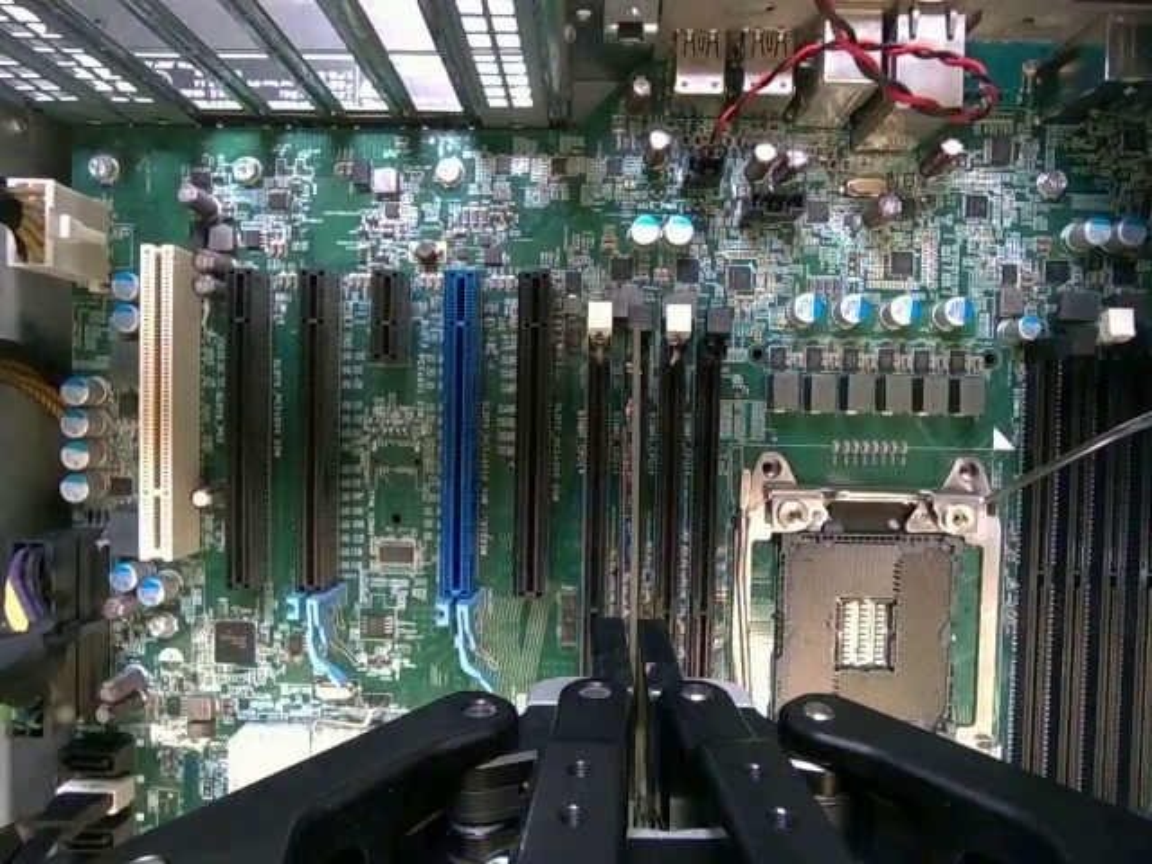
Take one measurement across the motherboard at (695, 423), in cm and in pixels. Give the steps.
Actual size ~ 27.1 cm
Opposite edges: (88, 473), (1026, 396)
Size in pixels = sqrt((1026 - 88)**2 + (473 - 396)**2) = 941 px
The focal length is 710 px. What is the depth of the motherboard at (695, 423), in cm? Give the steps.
Depth = focal length * actual size / size in pixels = 710 * 27.1 / 941 = 20.4 cm
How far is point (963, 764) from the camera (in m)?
0.09
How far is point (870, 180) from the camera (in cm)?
19.7
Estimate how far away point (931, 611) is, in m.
0.20
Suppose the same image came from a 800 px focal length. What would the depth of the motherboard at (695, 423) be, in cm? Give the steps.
Depth = focal length * actual size / size in pixels = 800 * 27.1 / 941 = 23.0 cm
